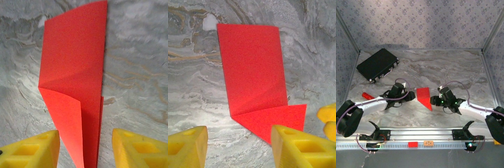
**Is the paper seen at (253, 78) positioned less than 5 cm from the arm's fingertips? Return a boolean.**
False

